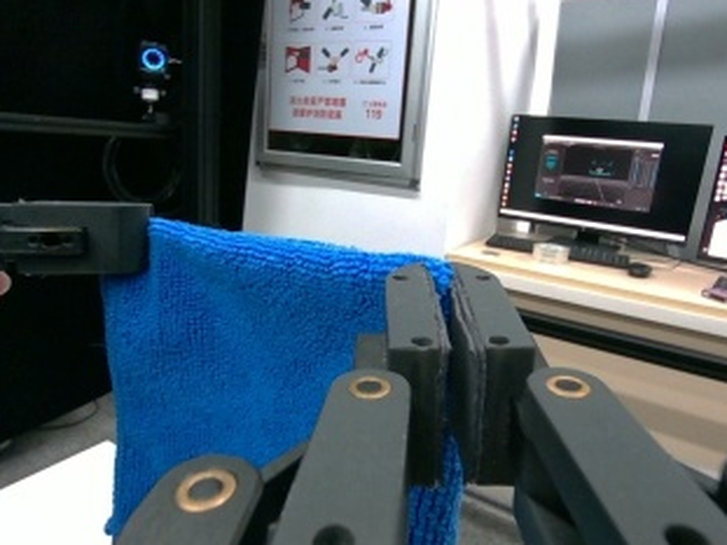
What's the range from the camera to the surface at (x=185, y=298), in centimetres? 17.2
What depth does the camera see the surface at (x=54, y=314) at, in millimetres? 1593
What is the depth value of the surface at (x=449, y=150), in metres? 1.428
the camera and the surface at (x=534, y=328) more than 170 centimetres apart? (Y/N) N
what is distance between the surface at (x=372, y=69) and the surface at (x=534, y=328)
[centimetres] 91.6
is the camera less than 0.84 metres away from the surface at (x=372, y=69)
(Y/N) N
